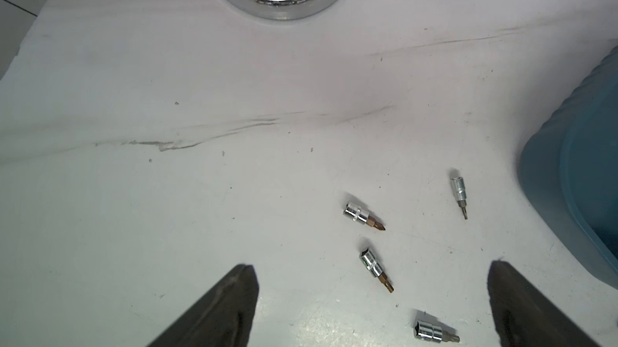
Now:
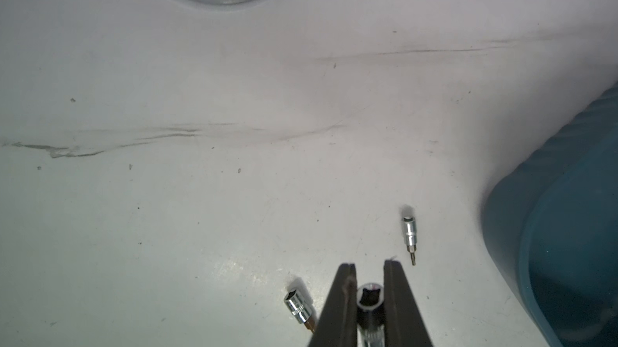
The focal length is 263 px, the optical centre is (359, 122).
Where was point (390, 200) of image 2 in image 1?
[438, 165]
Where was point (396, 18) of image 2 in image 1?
[425, 18]
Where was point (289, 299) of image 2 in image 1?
[364, 255]
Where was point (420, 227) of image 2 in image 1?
[467, 186]
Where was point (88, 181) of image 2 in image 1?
[190, 168]
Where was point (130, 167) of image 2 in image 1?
[223, 153]
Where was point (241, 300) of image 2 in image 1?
[321, 263]
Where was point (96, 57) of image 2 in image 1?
[195, 68]
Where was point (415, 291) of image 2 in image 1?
[470, 244]
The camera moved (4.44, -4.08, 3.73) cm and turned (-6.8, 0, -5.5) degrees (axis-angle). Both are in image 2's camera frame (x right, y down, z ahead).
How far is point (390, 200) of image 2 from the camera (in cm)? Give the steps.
In image 1: (438, 165)
Lens distortion: small
Corrected for the turn = (438, 165) rotated by (6.8, 0, 5.5) degrees = (434, 141)
Parallax in y = 141 - 200 = -59 px
Pixels from centre = 141 - 122 = 19 px
Depth = (focal length · move down - pixels from centre · move ahead) / parallax = (263 · (-4.08) - 19 · 3.73) / (-59) = (-1073.04 - 70.87) / (-59) = -1143.91 / (-59) = 19.4 cm
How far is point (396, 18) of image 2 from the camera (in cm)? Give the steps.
In image 1: (425, 18)
Lens distortion: small, but non-square pixels can throw off triangulation
Depth by eye ≈ 19.9 cm
